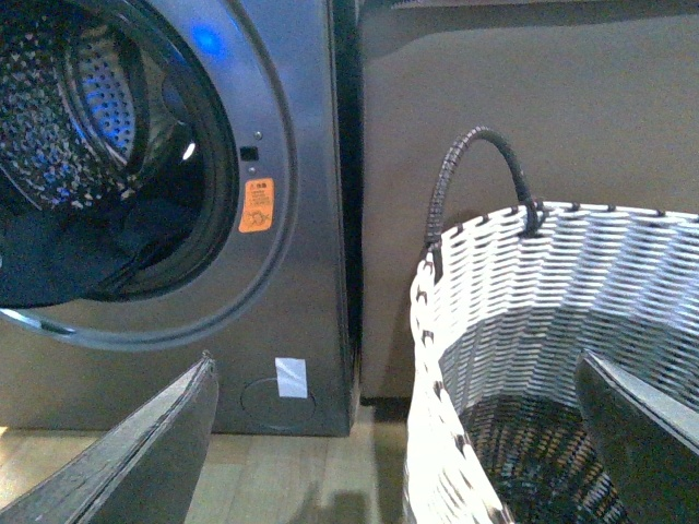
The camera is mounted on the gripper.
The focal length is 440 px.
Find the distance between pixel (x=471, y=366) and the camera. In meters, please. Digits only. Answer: 0.482
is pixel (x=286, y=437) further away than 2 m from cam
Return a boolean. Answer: false
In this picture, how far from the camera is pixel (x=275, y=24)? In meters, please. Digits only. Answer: 0.299
